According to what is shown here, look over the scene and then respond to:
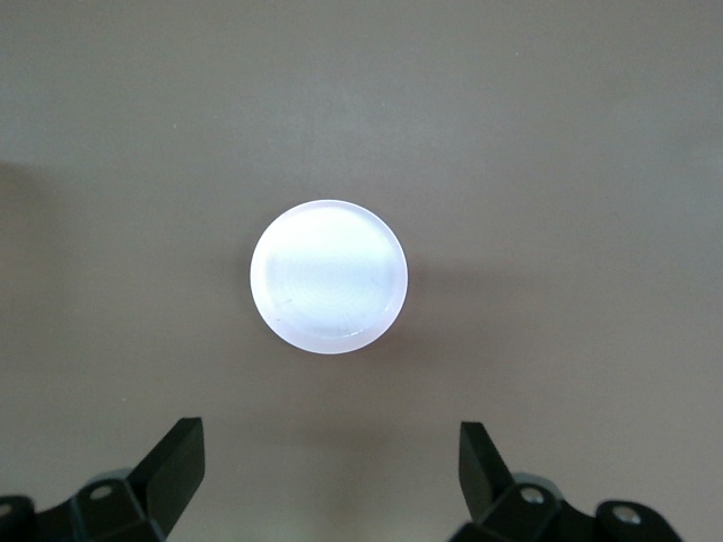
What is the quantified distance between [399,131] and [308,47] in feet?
0.45

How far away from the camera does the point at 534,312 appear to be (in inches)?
21.26

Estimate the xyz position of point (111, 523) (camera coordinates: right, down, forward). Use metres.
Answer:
(-0.056, 0.055, 0.096)

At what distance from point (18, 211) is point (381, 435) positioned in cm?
52.2

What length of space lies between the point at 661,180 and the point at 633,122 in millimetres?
77

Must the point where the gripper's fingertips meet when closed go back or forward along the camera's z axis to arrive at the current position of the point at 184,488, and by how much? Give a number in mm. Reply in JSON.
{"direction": "back", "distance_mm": 29}

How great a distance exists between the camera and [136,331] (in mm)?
543

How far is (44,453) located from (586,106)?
0.81 metres

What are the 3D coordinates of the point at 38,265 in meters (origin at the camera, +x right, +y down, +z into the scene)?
(-0.397, -0.008, 0.528)

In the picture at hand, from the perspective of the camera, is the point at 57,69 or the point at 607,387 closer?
the point at 57,69

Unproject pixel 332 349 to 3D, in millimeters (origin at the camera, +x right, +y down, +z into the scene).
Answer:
(-39, 94, 535)

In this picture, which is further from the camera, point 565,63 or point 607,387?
point 607,387

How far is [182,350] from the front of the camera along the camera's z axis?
21.56 inches

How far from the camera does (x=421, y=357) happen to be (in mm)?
550

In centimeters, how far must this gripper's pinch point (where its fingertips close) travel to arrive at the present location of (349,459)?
45.0

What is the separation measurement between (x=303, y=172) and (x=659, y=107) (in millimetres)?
417

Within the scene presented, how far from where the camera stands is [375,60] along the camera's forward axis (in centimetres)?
48.8

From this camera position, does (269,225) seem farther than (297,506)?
No

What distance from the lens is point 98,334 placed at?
543 mm

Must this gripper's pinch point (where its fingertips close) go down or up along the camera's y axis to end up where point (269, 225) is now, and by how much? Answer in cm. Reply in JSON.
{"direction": "up", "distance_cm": 11.6}

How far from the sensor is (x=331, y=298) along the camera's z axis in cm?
53.3

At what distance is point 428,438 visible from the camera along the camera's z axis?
56.9 centimetres

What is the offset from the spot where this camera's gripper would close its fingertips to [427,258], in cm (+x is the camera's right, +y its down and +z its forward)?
(8.7, -7.8, 36.4)

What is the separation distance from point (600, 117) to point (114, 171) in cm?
56.8

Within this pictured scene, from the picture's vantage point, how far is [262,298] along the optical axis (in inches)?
20.67
